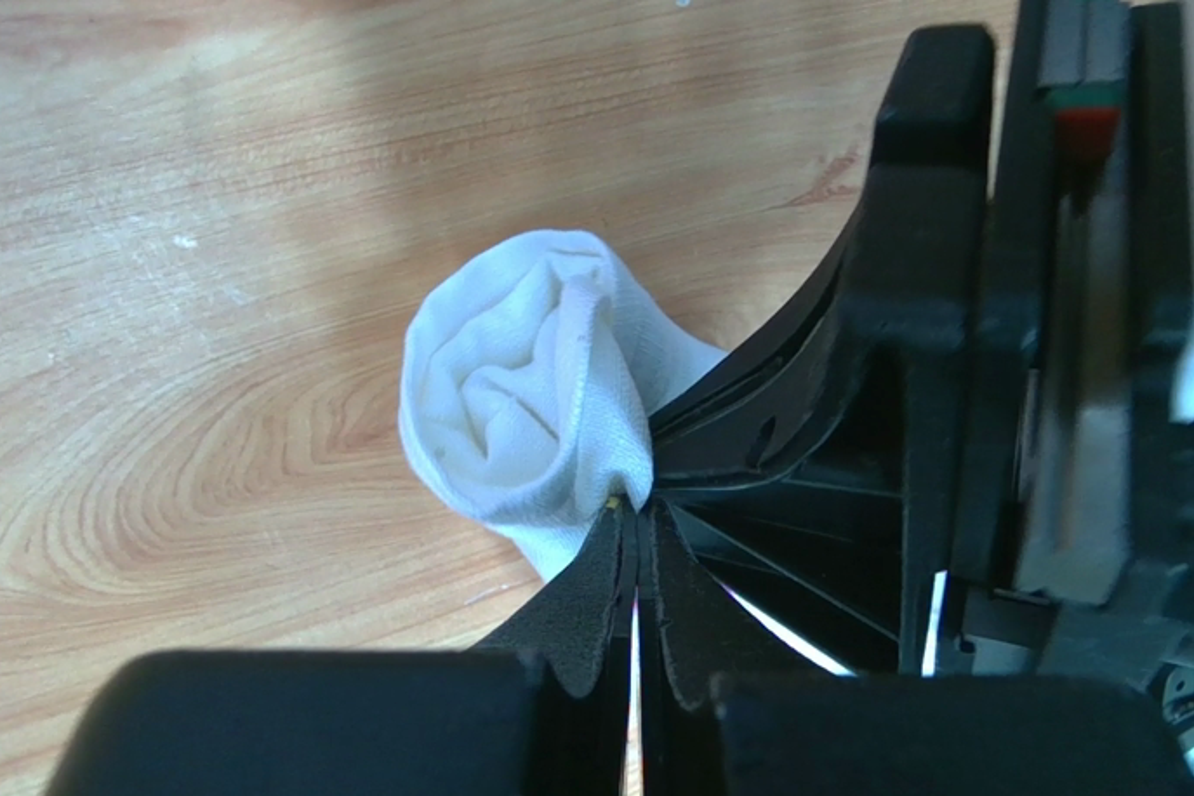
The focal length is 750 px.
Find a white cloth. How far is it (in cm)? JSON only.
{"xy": [551, 357], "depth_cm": 14.7}
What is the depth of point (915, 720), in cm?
3.2
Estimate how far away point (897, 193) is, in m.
0.075
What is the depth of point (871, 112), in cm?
19.8
